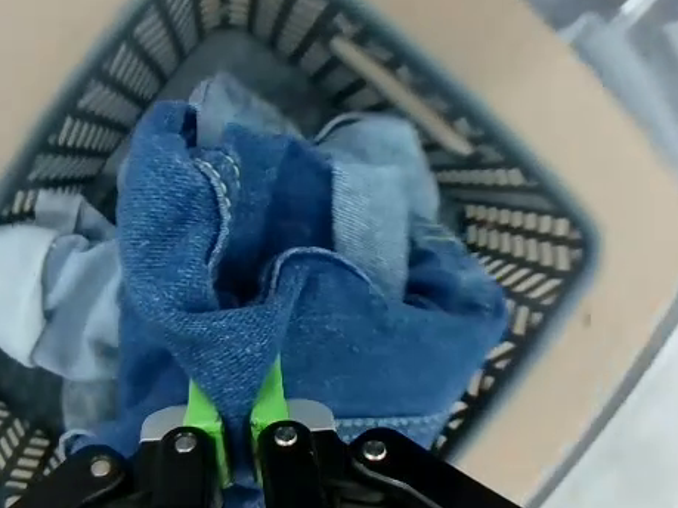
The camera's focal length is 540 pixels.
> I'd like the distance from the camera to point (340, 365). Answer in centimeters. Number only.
14.8
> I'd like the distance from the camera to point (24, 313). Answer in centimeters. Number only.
18.0
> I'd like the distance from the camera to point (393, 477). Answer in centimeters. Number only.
9.3
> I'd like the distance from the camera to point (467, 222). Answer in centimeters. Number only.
32.4
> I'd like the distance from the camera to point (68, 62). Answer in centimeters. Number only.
28.0
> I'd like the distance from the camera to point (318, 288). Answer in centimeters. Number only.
14.5
